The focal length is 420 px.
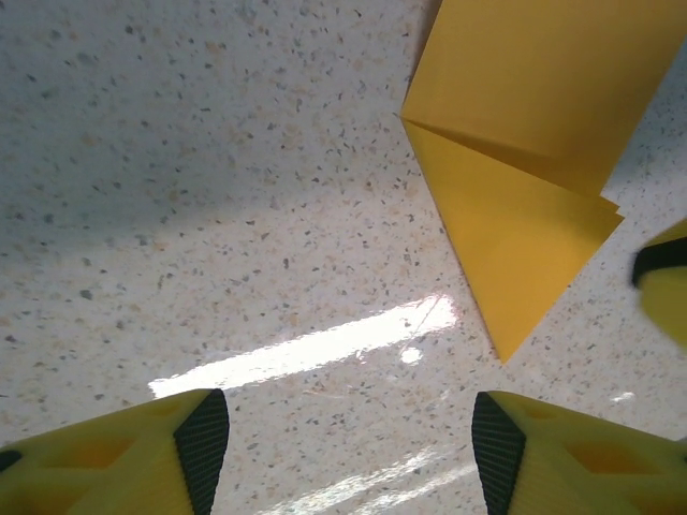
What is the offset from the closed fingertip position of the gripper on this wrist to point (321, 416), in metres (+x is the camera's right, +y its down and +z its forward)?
(-0.011, 0.039, 0.098)

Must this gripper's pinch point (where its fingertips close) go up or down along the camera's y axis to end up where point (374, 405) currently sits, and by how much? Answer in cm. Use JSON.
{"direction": "down", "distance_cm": 3.6}

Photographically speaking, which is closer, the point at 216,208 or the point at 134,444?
the point at 134,444

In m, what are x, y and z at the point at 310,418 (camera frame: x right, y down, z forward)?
(-0.015, 0.074, 0.189)

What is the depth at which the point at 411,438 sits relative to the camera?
211 mm

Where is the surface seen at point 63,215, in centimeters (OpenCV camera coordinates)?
(-9.6, -1.4, 14.2)

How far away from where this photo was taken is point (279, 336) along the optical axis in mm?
177

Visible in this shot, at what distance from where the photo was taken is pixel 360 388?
0.195 meters

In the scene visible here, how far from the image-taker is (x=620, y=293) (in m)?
0.243

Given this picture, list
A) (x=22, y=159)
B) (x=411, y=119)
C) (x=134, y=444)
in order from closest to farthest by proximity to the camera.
1. (x=134, y=444)
2. (x=22, y=159)
3. (x=411, y=119)

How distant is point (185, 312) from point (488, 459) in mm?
121

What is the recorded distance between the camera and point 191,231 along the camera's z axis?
6.17 inches

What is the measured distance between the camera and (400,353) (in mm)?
199

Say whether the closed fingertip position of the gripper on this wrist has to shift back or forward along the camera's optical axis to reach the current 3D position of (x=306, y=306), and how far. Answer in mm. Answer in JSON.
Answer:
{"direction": "forward", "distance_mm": 85}

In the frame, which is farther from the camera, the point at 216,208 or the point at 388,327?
the point at 388,327

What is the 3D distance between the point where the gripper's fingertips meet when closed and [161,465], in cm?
4.1

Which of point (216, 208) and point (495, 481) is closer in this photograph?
point (495, 481)

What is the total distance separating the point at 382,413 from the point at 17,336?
0.152 m

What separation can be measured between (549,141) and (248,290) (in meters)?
0.154

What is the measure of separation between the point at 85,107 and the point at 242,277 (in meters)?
0.079

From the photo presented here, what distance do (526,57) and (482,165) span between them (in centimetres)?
5.5

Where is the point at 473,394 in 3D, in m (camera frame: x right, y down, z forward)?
(0.069, 0.072, 0.219)

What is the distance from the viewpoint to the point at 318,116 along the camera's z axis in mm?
164

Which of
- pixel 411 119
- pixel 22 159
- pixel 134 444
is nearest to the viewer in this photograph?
pixel 134 444

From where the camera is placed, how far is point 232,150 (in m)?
0.156

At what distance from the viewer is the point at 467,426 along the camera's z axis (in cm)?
22.2

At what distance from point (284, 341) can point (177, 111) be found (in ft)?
0.325
